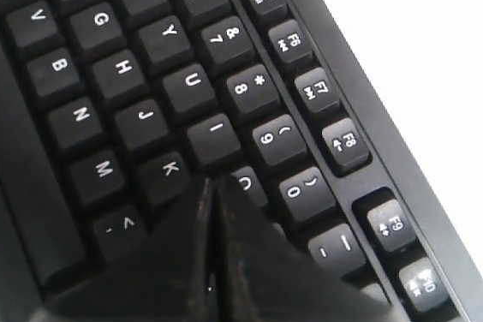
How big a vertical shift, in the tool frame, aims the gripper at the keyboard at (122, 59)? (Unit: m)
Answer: up: 0.040m
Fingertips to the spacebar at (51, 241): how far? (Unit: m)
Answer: about 0.051m
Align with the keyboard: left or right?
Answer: left
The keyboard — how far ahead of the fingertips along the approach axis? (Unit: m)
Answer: about 0.037m
